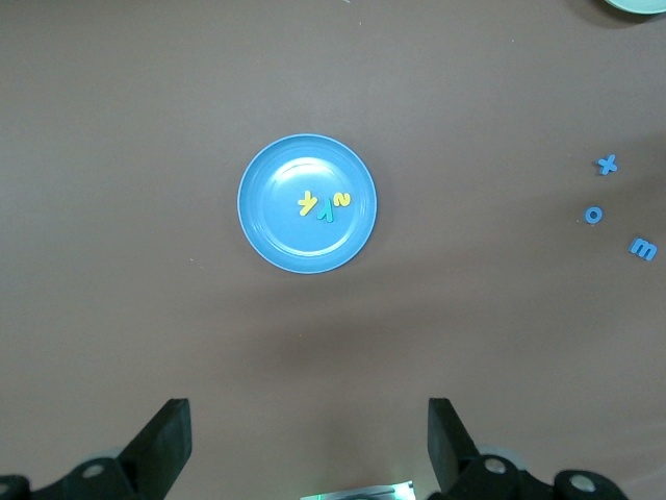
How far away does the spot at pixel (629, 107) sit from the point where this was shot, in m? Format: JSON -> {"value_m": 0.58}
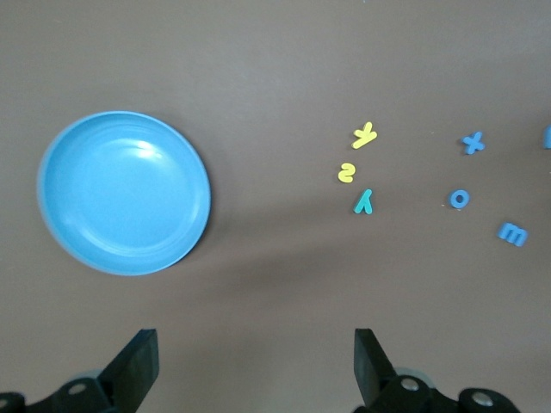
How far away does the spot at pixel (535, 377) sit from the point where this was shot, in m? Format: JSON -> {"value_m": 0.51}
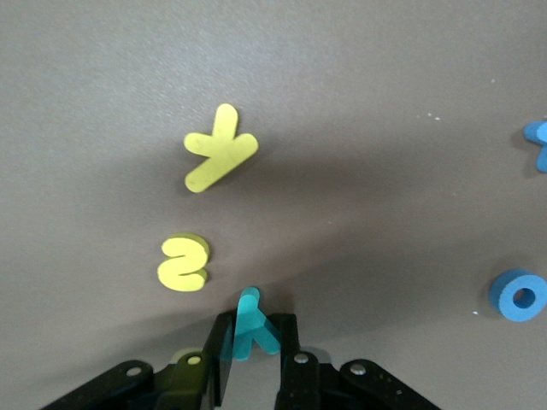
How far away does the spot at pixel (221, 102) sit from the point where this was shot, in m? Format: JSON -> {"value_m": 0.14}
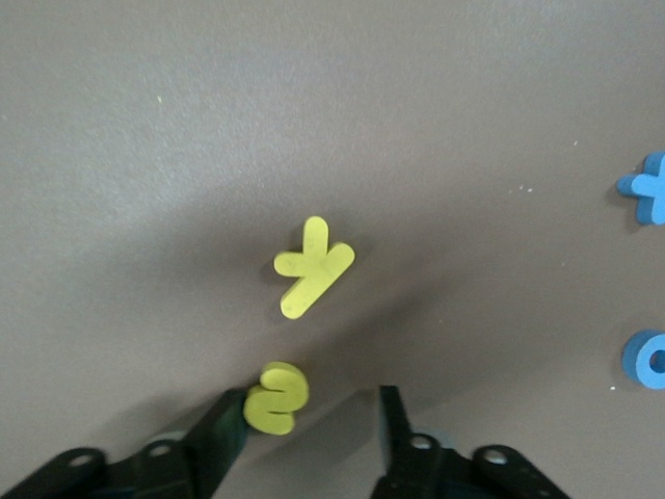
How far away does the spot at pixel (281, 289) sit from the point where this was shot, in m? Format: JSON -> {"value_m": 0.15}
